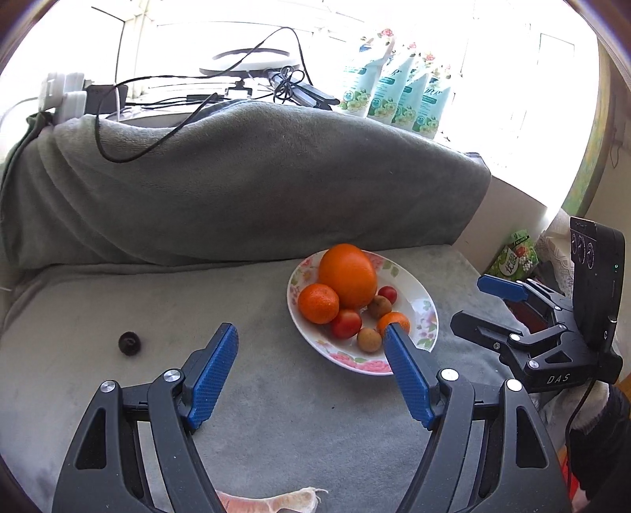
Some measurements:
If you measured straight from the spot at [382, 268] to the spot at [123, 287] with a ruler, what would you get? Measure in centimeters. About 34.2 centimeters, straight-line.
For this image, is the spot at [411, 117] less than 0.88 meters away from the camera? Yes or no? Yes
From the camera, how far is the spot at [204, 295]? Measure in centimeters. 25.9 centimeters.
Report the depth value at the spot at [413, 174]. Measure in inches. Somewhere near 12.1 inches.
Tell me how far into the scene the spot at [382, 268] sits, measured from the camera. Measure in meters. Somewhere near 0.321 meters.
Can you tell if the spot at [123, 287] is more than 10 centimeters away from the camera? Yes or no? Yes
